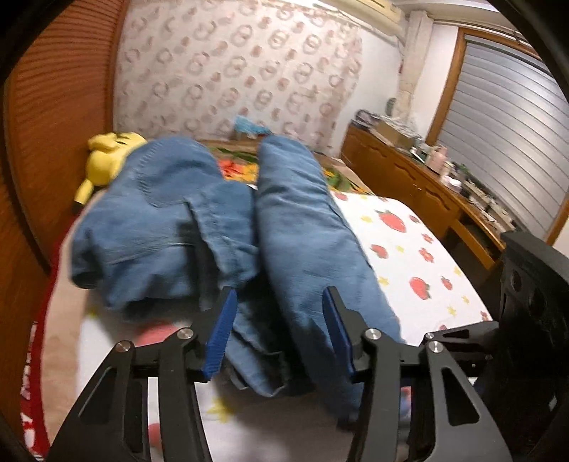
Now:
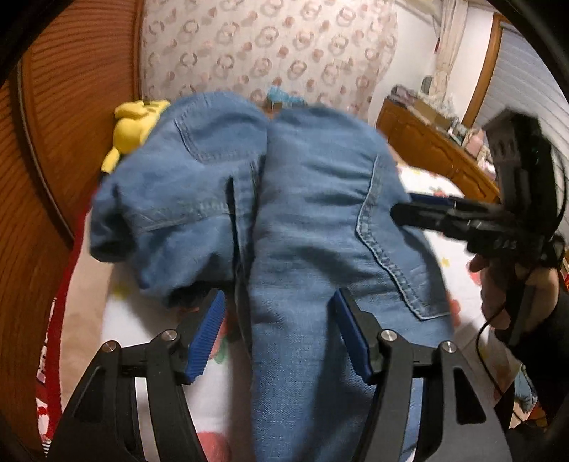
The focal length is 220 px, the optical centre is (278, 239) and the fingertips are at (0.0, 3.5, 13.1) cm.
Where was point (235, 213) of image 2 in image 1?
[184, 245]
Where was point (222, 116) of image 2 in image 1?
[174, 164]
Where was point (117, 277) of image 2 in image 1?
[89, 301]
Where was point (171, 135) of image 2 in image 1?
[131, 182]
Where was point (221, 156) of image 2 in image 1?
[173, 200]
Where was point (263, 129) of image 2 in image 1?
[212, 173]
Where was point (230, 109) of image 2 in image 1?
[182, 156]
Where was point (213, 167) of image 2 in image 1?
[163, 212]
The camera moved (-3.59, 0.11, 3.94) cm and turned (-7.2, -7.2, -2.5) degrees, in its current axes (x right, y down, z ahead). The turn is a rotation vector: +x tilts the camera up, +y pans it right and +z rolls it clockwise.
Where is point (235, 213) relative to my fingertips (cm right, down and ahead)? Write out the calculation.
Same point in image 1: (184, 245)
Lens distortion: too large to triangulate
Depth by eye ≈ 14.3 cm
Right of the camera = (x − centre x) × depth ÷ focal length = (235 − 278) × 14.3 ÷ 220 = -2.8 cm
Down from the camera = (y − centre y) × depth ÷ focal length = (213 − 239) × 14.3 ÷ 220 = -1.7 cm
Offset = (right, down, depth) − fingertips = (-2.8, -1.7, 14.3) − (0.0, 3.5, 13.1) = (-2.8, -5.2, 1.2) cm
Between the fingers? no
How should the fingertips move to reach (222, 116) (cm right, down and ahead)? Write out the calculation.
Same point in image 1: (174, 164)
Lens distortion: too large to triangulate
Depth by eye ≈ 22.7 cm
Right of the camera ≈ -6.7 cm
Down from the camera ≈ -14.7 cm
Offset = (right, down, depth) − fingertips = (-6.7, -14.7, 22.7) − (0.0, 3.5, 13.1) = (-6.7, -18.2, 9.6) cm
Between the fingers? no
